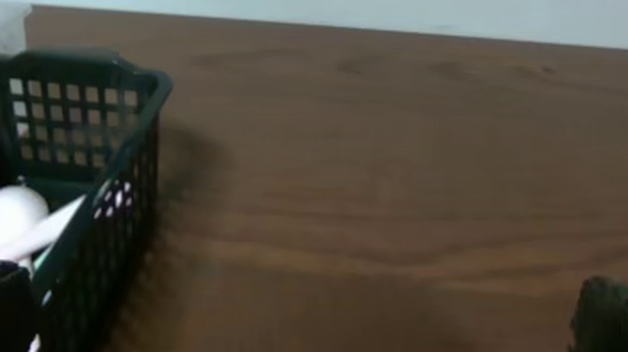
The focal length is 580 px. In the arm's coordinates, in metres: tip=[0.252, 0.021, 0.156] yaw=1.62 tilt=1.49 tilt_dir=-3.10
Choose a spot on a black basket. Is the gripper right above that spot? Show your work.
Black basket: pixel (38, 118)
Where the gripper would land: below the picture
Gap right in the picture ≈ -0.165 m
Gap up in the picture ≈ 0.244 m
Picture right, in the arm's axes = (cos(yaw), sin(yaw)) = (cos(1.62), sin(1.62)) = (-0.049, 0.999)
Picture up, in the arm's axes = (-sin(yaw), cos(yaw)) = (-0.999, -0.049)
Move = gap right × picture right + gap up × picture up = -0.165 × (-0.049, 0.999) + 0.244 × (-0.999, -0.049) = (-0.236, -0.177) m
Target = tip + move = (0.252, 0.021) + (-0.236, -0.177) = (0.016, -0.156) m
Distance to move = √((-0.236)² + (-0.177)²) = 0.295 m
Lined up (within 0.02 m)? 0.295 ≥ 0.02, so no
